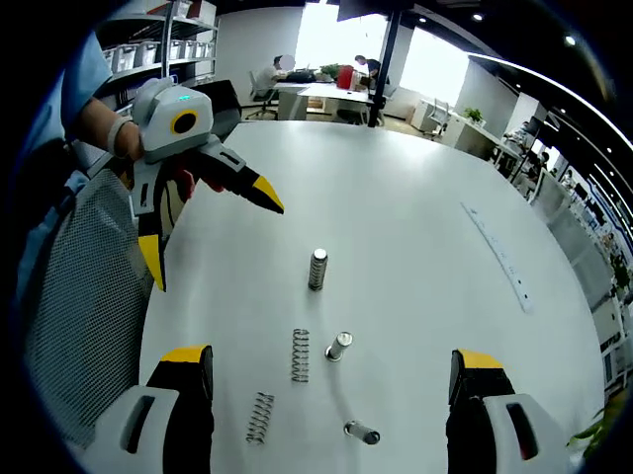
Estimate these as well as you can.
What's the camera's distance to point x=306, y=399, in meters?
0.157 m

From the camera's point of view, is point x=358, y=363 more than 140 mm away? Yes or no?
Yes

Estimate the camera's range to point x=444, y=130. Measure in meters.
2.820 m

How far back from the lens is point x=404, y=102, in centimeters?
325.0 cm

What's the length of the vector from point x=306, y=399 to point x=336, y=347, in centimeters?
6.6 cm

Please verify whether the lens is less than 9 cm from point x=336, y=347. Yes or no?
No

